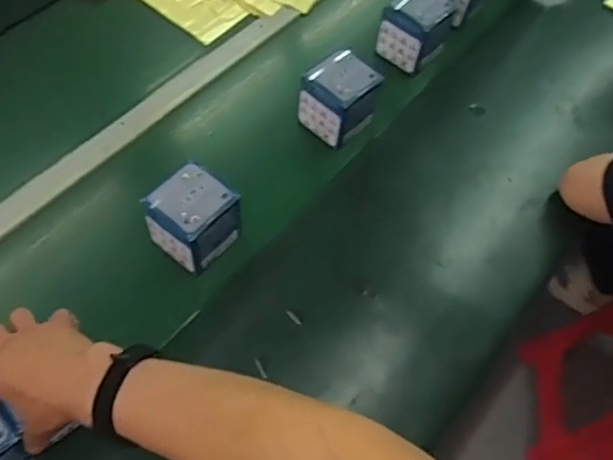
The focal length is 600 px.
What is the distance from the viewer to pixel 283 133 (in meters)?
0.870

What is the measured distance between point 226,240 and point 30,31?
22.56 inches

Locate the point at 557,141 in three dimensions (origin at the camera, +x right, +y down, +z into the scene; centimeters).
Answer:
(38.7, -13.6, 91.4)

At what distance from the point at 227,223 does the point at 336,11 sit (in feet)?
1.696

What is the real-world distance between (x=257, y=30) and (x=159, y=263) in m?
0.472

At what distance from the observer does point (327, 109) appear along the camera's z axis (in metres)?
0.824

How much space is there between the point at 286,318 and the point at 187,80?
451mm

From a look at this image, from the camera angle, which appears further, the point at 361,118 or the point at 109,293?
the point at 361,118

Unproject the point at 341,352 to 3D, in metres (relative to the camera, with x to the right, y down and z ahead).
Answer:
(0.042, 0.146, 0.708)

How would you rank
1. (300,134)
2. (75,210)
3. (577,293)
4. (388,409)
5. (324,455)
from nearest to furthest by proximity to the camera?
(324,455)
(388,409)
(75,210)
(300,134)
(577,293)

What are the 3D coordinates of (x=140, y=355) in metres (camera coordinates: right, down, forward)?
(-0.124, 0.094, 0.447)

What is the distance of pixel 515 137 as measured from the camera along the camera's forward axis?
0.923 metres

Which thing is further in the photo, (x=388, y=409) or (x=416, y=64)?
(x=416, y=64)

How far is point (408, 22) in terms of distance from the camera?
913mm

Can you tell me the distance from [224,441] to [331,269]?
413 millimetres

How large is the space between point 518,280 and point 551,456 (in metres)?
0.785

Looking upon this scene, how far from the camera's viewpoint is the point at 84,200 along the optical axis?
2.620 feet

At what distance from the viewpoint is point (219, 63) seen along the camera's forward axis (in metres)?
0.978

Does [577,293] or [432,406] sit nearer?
[432,406]

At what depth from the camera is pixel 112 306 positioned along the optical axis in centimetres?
75.3

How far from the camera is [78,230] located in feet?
2.570

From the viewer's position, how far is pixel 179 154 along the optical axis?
0.835 metres

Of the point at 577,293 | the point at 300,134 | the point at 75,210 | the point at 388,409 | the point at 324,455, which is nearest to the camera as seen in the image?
the point at 324,455
